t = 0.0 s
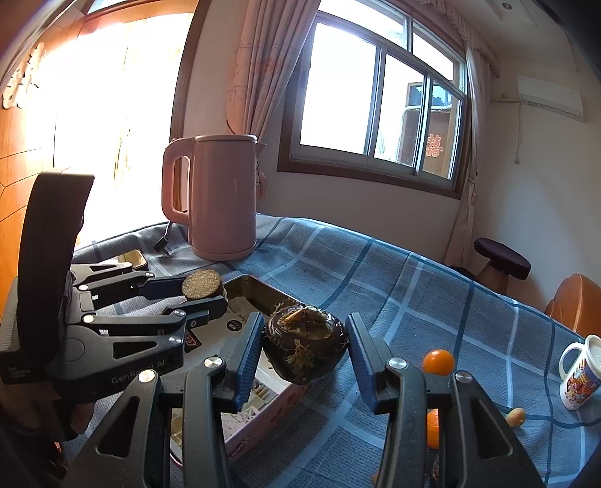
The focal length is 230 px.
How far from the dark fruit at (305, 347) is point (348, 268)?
Roughly 30.0 cm.
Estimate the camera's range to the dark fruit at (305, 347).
Roughly 9.6 cm.
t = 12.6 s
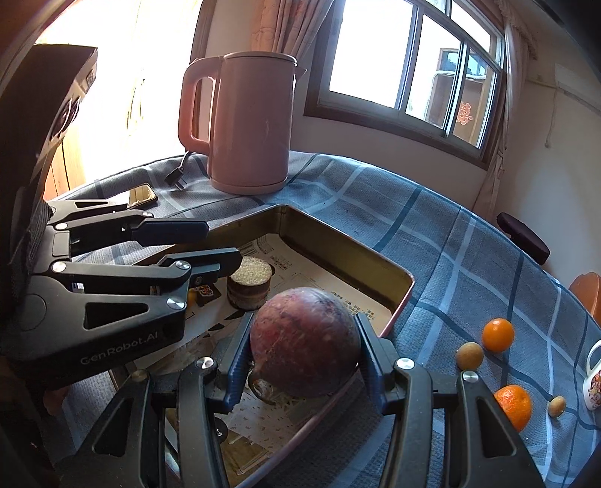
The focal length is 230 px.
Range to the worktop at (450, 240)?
Roughly 27.8 cm.
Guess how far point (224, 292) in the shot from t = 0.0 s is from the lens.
Roughly 17.7 cm.
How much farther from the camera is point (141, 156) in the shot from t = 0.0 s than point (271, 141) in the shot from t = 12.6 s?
104.6 cm.
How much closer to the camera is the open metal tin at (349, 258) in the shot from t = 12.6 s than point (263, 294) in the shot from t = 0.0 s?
8.0 cm.
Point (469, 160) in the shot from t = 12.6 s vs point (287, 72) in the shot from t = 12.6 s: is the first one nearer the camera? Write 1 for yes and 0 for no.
0
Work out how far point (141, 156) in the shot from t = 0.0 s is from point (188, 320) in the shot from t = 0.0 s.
Roughly 191.5 cm.
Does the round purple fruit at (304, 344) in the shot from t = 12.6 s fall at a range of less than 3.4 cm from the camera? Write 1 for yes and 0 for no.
0
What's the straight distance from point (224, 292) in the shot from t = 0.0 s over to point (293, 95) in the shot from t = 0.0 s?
Roughly 114.1 cm.
